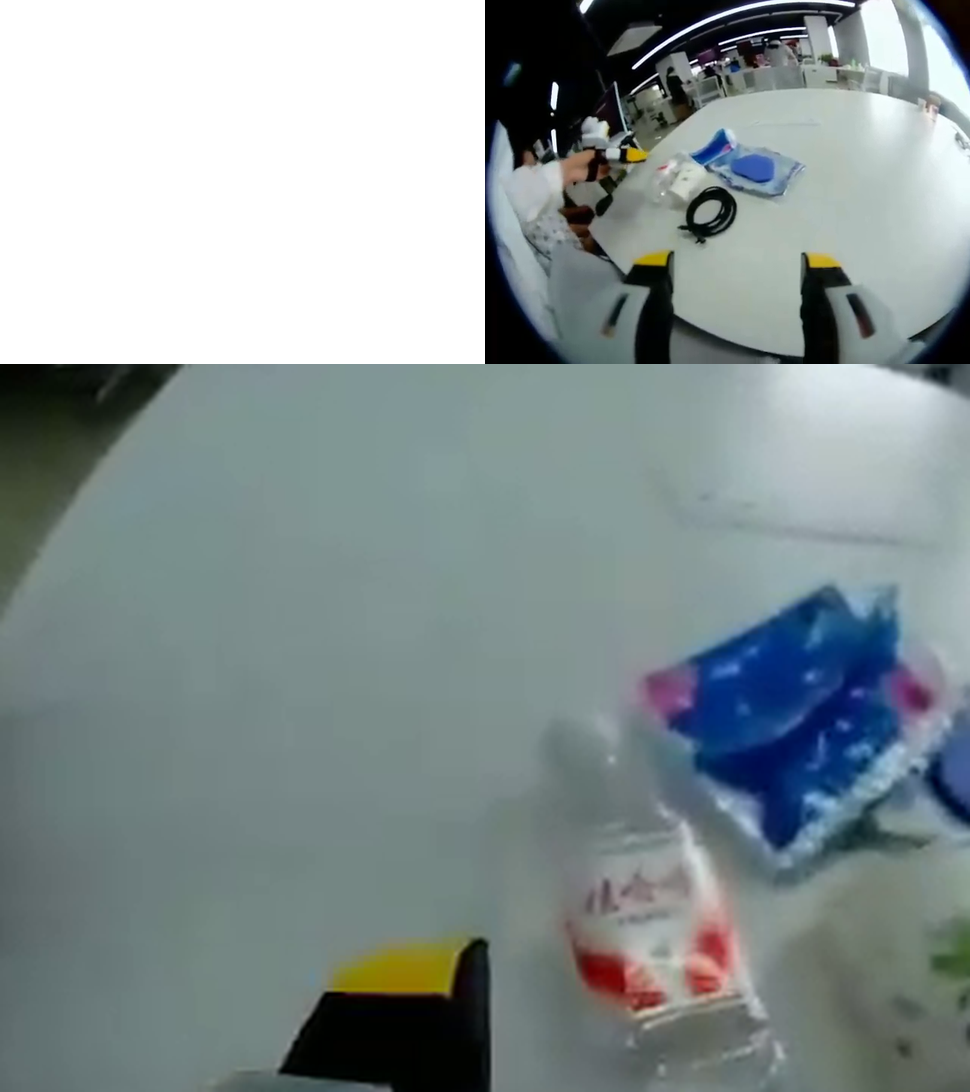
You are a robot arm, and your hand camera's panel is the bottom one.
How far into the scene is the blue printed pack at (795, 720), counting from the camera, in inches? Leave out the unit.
9.4
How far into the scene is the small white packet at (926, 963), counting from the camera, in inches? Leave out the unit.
6.1
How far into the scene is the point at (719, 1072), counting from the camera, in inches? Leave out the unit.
7.3
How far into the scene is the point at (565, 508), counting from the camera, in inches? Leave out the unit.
15.8
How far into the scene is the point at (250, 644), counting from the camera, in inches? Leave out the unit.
12.0
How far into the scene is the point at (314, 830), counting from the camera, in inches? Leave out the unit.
9.7
